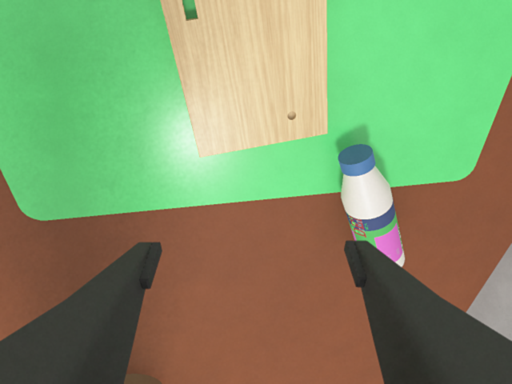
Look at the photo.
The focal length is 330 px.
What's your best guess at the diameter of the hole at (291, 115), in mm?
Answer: 7 millimetres
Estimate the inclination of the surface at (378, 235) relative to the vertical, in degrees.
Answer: 77 deg
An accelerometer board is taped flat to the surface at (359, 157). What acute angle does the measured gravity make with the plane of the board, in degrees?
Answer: 0 deg
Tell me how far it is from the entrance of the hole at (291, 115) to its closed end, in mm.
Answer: 4 millimetres
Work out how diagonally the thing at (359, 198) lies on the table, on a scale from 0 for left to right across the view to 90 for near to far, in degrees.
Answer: 67 deg
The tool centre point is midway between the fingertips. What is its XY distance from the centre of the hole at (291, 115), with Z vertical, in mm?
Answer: 65 millimetres
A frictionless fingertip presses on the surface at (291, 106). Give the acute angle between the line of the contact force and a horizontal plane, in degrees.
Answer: 90 deg
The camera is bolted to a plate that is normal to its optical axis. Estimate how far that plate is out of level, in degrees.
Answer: 34 deg
